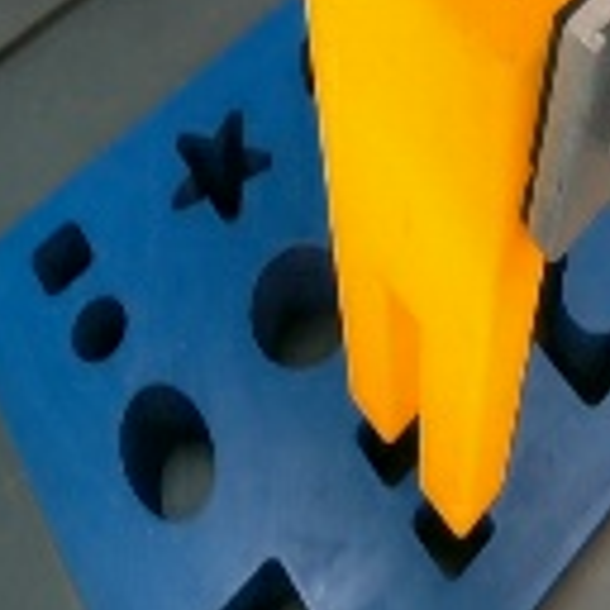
**farther from camera: pixel 574,92 or pixel 131,250? Use a full sentence.**
Of pixel 574,92 and pixel 131,250, the one sitting further away is pixel 131,250.

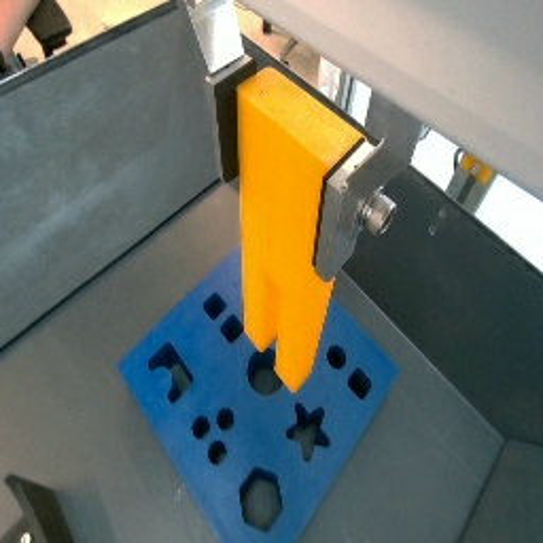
**farther from camera: pixel 151,389 or pixel 18,298? Use a full sentence.**
Of pixel 151,389 and pixel 18,298, the one sitting further away is pixel 18,298.

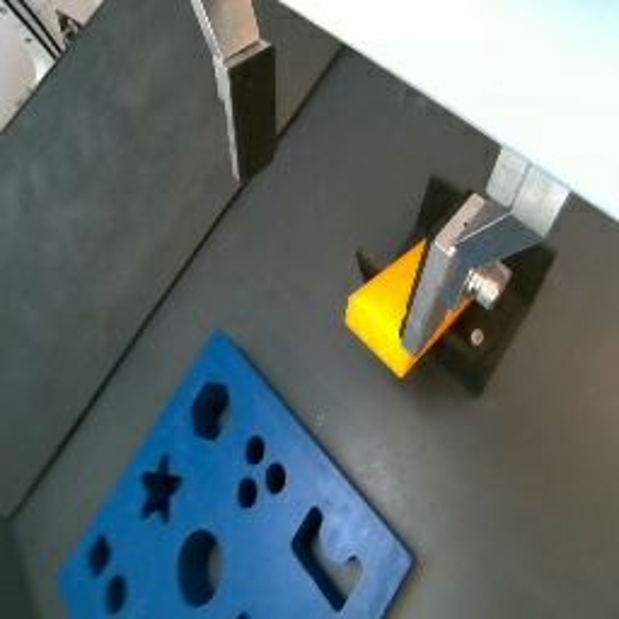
**farther from camera: pixel 523,400 or pixel 42,320? Use a full sentence.**
Of pixel 523,400 and pixel 42,320, the one sitting further away is pixel 42,320.

